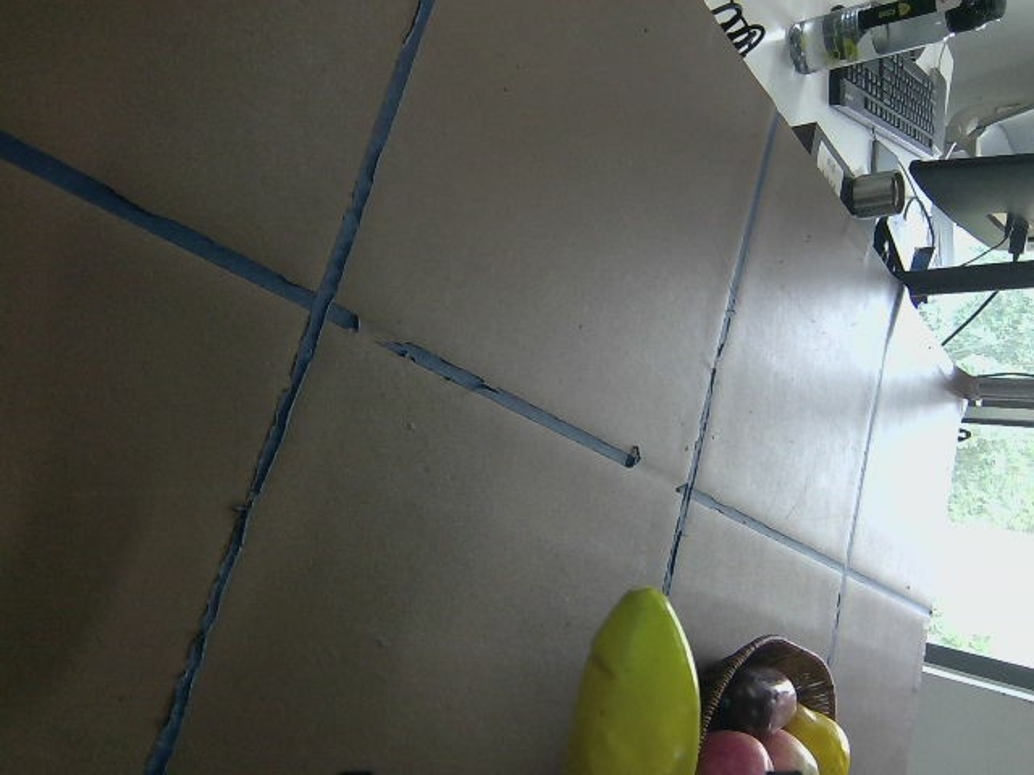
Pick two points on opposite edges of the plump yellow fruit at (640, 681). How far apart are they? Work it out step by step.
True span ≈ 3.0 cm
Edges: (582, 681), (697, 681)
Span in pixels = 697 − 582 = 115 px
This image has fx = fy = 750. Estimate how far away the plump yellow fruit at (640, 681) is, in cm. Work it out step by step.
Depth = focal length × true span / span in pixels = 750 × 3.0 / 115 = 19.6 cm
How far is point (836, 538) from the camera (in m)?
0.913
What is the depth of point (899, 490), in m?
1.072
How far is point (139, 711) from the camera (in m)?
0.340
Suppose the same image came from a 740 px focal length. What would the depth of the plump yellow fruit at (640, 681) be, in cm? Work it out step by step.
Depth = focal length × true span / span in pixels = 740 × 3.0 / 115 = 19.3 cm
